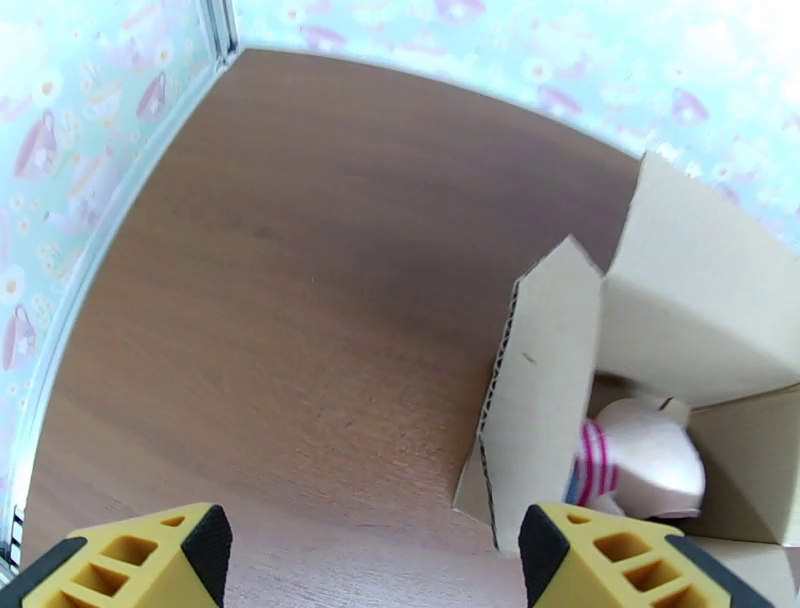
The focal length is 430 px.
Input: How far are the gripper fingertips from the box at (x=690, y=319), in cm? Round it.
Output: About 20 centimetres.
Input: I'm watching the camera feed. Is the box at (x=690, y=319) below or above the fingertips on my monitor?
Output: Above.
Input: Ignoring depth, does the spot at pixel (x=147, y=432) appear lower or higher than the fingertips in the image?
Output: Higher.
